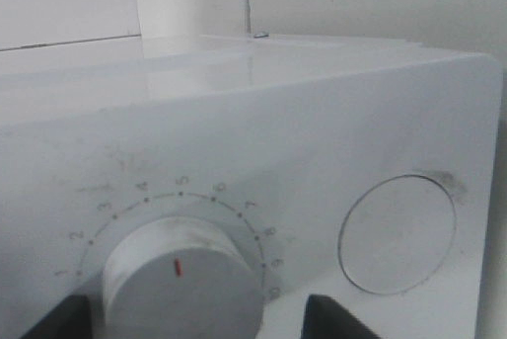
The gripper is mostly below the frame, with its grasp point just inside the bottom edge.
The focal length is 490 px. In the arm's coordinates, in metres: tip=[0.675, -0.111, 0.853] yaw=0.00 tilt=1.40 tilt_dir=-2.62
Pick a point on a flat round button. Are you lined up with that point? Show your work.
Flat round button: pixel (395, 235)
Spot straight below the gripper: (192, 332)
Offset right in the image ≈ -0.015 m (measured in the arm's xy plane; from this camera angle, the point appears right of the landing spot)
Offset up in the image ≈ 0.005 m
Image right, in the arm's axes = (cos(yaw), sin(yaw)) = (cos(0.00), sin(0.00)) = (1.000, 0.000)
Image up, in the arm's axes = (-sin(yaw), cos(yaw)) = (0.000, 1.000)
Move = offset right * image right + offset up * image up = -0.015 * (1.000, 0.000) + 0.005 * (0.000, 1.000) = (-0.015, 0.005) m
New position = tip + move = (0.675, -0.111) + (-0.015, 0.005) = (0.660, -0.106) m
Length of the move = sqrt((-0.015)^2 + 0.005^2) = 0.016 m
Lined up (within 0.02 m)? 0.016 < 0.02, so yes
